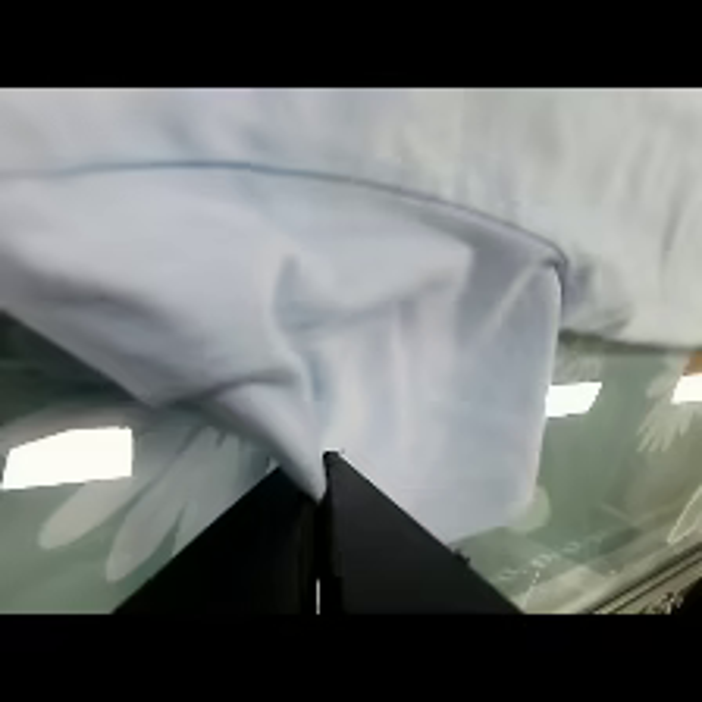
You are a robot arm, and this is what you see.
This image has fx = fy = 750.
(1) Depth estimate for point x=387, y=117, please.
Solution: 174 millimeters.
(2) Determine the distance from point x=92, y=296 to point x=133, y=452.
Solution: 43 millimeters.
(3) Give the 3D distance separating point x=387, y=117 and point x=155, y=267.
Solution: 68 millimeters.
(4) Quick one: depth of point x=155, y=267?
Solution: 144 millimeters.
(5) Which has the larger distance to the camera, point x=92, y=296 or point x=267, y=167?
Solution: Point x=267, y=167.
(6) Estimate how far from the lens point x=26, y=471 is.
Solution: 150 millimeters.
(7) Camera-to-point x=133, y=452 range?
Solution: 165 millimeters.
